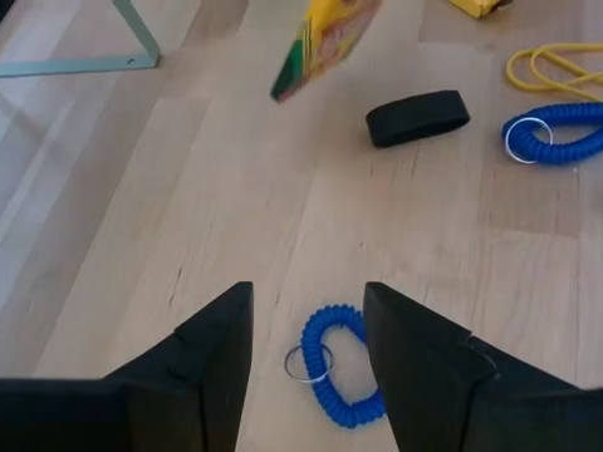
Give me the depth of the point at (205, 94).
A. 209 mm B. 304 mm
B
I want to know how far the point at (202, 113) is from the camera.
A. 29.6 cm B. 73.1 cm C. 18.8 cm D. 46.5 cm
A
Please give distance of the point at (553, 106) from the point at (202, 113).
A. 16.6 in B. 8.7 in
B
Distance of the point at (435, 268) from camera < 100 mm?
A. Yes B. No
B
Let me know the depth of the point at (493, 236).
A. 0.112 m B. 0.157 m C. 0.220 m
C
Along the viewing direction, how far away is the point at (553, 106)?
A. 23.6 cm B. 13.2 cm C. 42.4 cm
A
